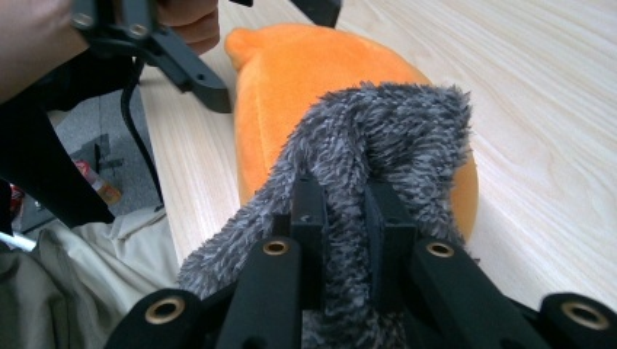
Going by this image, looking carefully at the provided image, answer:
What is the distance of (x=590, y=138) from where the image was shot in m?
0.203

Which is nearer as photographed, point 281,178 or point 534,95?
point 281,178

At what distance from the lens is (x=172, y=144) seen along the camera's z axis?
281mm

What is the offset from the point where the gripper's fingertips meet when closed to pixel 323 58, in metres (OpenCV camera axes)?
(-0.003, -0.052, 0.012)

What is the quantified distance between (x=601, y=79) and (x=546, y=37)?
5.9 cm

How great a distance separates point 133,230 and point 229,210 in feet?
0.634

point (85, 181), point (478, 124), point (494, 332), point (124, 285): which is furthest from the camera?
point (85, 181)

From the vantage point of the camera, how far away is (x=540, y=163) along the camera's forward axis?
7.91 inches

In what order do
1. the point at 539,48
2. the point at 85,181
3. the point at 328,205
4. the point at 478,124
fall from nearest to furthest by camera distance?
the point at 328,205
the point at 478,124
the point at 539,48
the point at 85,181

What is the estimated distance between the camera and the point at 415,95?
0.335ft

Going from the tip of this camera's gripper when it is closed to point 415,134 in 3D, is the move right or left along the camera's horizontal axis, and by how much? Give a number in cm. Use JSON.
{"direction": "right", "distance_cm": 2.4}

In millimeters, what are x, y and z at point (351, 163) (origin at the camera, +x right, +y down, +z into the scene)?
(13, -3, 93)

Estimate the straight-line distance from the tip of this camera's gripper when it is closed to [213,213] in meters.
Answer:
0.144

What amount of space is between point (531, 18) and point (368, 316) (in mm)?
320

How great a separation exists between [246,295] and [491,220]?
0.588 ft

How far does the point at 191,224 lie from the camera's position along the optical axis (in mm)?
230

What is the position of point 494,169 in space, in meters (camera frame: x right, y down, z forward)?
(0.121, -0.003, 0.206)

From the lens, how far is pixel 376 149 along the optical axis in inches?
3.84

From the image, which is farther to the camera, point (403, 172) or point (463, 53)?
point (463, 53)

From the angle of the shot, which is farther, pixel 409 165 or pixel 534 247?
pixel 534 247

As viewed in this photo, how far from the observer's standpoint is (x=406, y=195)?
9.3 cm

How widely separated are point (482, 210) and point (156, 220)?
328 mm

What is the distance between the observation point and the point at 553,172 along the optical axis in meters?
0.196

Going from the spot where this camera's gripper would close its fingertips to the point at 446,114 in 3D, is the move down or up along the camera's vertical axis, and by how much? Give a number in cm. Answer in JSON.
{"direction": "up", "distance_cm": 2.6}

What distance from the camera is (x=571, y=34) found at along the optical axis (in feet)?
0.842

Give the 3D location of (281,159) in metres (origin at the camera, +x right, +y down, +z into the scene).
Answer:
(-0.008, -0.005, 0.101)

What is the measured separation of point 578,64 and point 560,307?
26.5 centimetres
